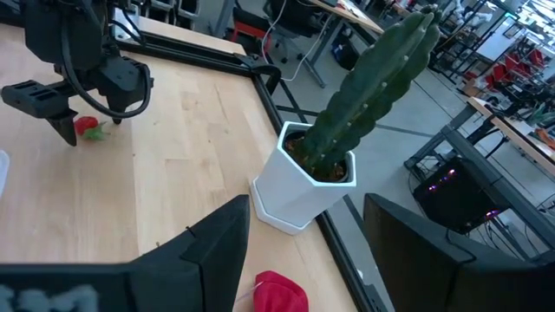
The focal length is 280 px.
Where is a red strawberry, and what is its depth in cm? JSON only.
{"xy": [88, 126], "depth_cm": 40.6}
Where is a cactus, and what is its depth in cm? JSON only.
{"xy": [394, 60], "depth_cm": 31.0}
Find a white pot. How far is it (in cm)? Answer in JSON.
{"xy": [293, 198], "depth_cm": 40.5}
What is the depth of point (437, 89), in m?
4.996
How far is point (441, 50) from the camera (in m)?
4.874
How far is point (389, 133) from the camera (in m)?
3.202
